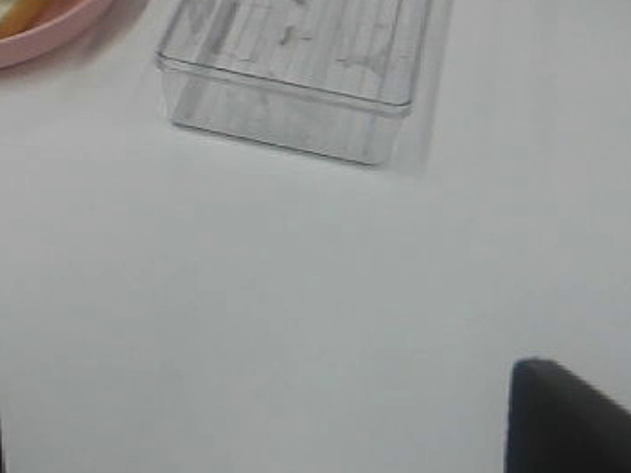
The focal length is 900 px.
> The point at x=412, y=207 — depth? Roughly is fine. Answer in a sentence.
The point at x=412, y=207 sits about 18 in away.
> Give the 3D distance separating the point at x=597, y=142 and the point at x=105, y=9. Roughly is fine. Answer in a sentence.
I'd say 11 in.
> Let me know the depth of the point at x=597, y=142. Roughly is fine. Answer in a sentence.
The depth is 20 in.
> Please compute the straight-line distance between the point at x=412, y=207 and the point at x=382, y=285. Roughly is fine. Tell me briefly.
Estimated: 2 in.
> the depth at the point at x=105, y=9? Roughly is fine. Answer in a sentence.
That's 20 in.
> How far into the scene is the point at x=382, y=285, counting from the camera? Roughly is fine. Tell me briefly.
Close to 17 in.
